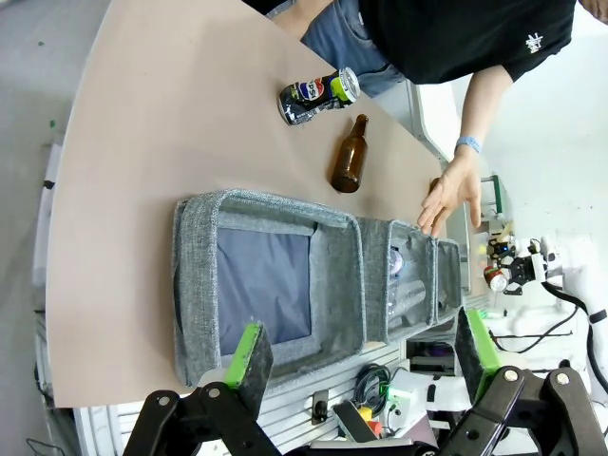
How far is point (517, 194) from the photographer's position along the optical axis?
3066 millimetres

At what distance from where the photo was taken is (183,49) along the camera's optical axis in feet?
1.329

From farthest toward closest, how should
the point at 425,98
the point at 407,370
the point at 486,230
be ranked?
the point at 486,230 → the point at 425,98 → the point at 407,370

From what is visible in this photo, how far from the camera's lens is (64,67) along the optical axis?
0.931 metres

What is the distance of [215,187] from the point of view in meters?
0.436

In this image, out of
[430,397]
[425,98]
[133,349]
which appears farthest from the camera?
[425,98]

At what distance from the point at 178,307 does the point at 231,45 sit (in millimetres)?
393

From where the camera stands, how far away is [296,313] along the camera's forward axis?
1.699 ft

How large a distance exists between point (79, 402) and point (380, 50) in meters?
0.885

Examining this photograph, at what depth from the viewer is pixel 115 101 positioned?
33.0cm

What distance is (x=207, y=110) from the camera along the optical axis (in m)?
0.434

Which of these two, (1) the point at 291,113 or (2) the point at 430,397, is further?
(2) the point at 430,397

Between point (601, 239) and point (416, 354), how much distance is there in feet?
7.006

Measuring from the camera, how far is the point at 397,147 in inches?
36.17

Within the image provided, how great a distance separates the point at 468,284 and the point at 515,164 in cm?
209.3

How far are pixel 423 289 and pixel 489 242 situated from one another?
1.482 m

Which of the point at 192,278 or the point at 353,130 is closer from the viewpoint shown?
the point at 192,278

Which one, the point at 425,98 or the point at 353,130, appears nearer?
the point at 353,130

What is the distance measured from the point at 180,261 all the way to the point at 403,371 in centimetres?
92.3

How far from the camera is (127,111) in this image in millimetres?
344

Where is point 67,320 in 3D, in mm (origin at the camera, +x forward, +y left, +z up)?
(273, 231, -85)

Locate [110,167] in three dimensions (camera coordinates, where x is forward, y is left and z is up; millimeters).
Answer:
(326, 208, 70)

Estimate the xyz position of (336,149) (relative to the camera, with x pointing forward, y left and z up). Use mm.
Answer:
(671, -64, 167)
